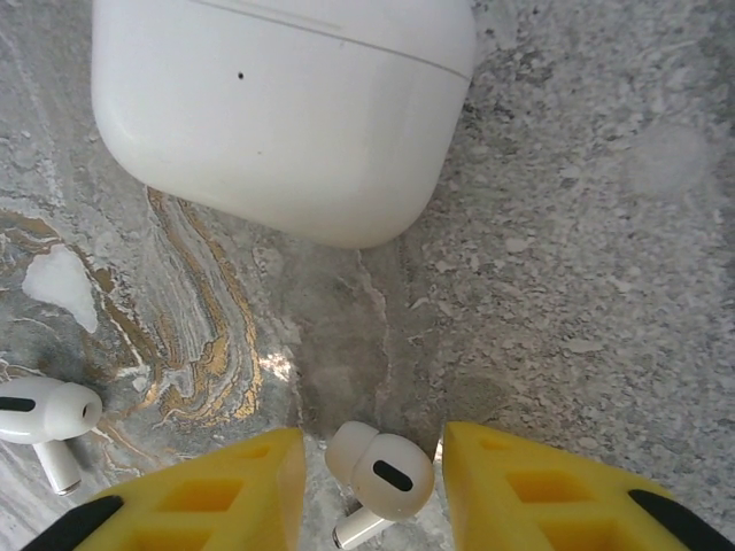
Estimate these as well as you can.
> Would moving the gripper right in the camera's view bring it closer to the earbud located at (44, 412)?
No
> Would cropping away the right half of the photo leave the earbud located at (44, 412) in it?
Yes
